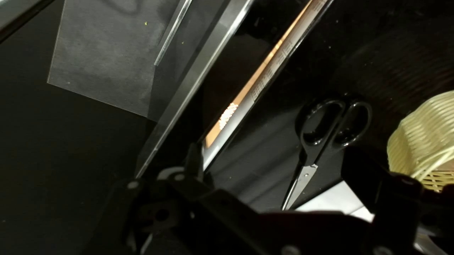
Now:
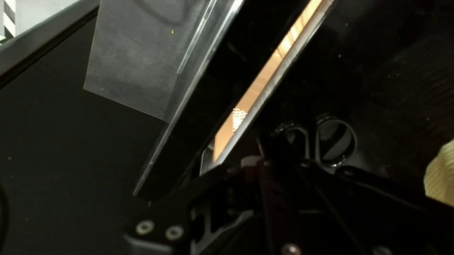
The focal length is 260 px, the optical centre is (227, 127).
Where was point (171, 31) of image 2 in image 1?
[145, 23]
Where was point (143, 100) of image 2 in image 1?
[114, 93]
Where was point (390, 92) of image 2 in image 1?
[365, 77]
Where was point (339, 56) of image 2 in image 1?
[329, 47]
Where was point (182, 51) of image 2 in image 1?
[155, 43]
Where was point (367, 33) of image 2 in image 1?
[352, 29]
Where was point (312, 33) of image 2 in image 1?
[309, 28]
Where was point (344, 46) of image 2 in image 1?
[333, 39]
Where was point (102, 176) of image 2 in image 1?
[79, 171]
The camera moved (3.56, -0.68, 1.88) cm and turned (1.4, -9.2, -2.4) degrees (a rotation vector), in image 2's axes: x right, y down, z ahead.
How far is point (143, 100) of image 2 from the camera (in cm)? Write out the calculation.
Match in image 1: (114, 93)
Lens distortion: small
Without the rotation = (114, 93) rotated by (-1.4, 9.2, 2.4) degrees = (162, 97)
Parallax in x = 162 - 143 = 19 px
Pixels from centre = 162 - 227 = -65 px
Depth = (focal length * move right - pixels from centre * move ahead) / parallax = (260 * 3.56 - (-65) * 1.88) / 19 = (925.6 - (-122.2)) / 19 = 1047.8 / 19 = 55.1 cm
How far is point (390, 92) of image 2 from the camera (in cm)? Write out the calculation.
Match in image 1: (365, 77)
Lens distortion: small
Without the rotation = (365, 77) rotated by (-1.4, 9.2, 2.4) degrees = (425, 86)
Parallax in x = 425 - 390 = 35 px
Pixels from centre = 425 - 227 = 198 px
Depth = (focal length * move right - pixels from centre * move ahead) / parallax = (260 * 3.56 - 198 * 1.88) / 35 = (925.6 - 372.24) / 35 = 553.36 / 35 = 15.8 cm
